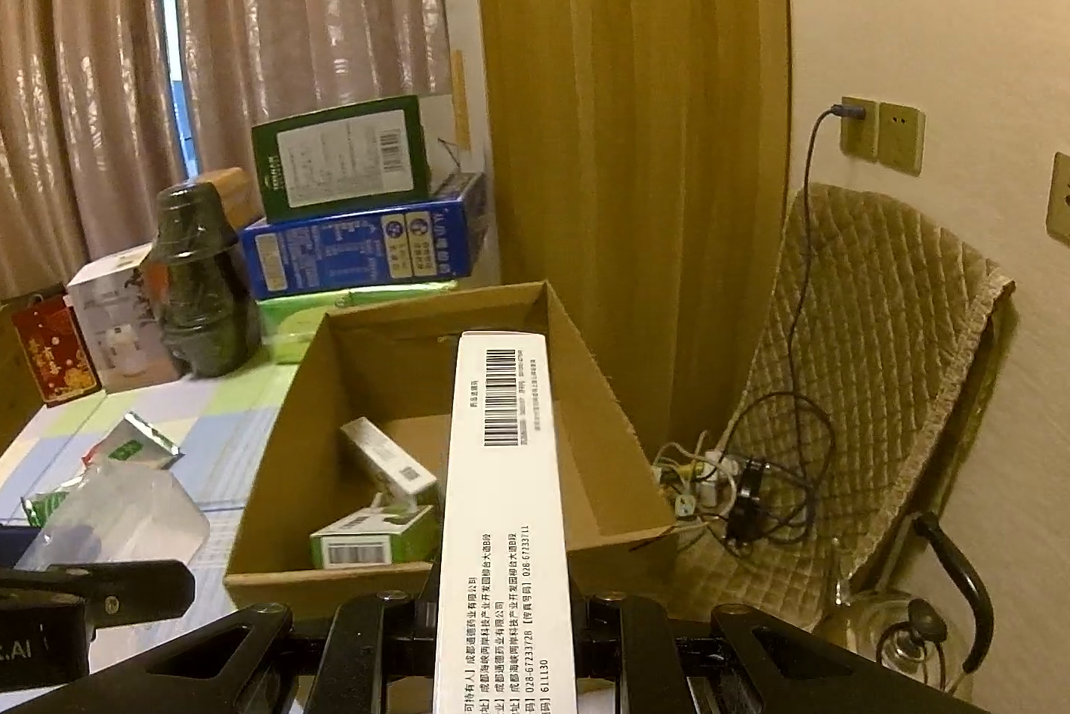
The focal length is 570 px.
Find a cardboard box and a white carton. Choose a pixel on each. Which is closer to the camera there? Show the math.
Cardboard box: pixel (380, 361), depth ≈ 53.2 cm
White carton: pixel (506, 654), depth ≈ 8.6 cm
Depths: 8.6 < 53.2
Closer: white carton
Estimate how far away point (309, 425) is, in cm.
41.3
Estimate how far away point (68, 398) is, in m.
0.683
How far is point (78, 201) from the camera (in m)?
1.290
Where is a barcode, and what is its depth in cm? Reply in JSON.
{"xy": [501, 429], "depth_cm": 12.2}
